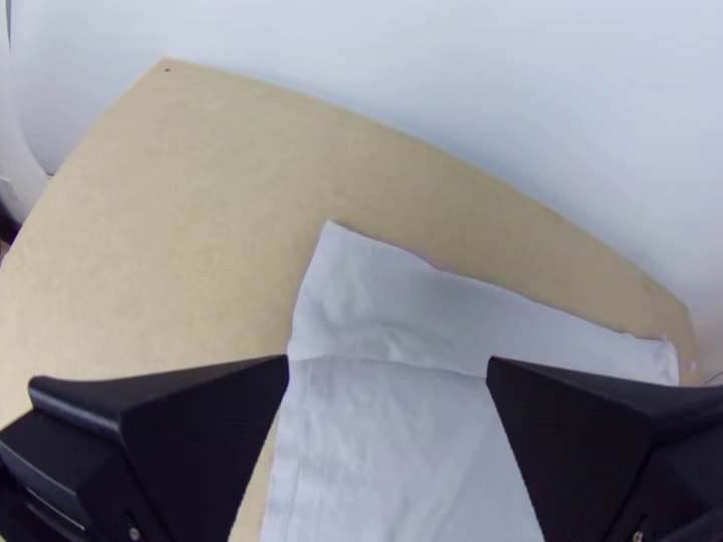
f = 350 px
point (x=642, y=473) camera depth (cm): 3.4
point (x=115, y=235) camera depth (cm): 23.1
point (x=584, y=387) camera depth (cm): 5.6
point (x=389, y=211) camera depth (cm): 34.3
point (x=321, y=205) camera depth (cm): 31.7
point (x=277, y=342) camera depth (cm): 24.5
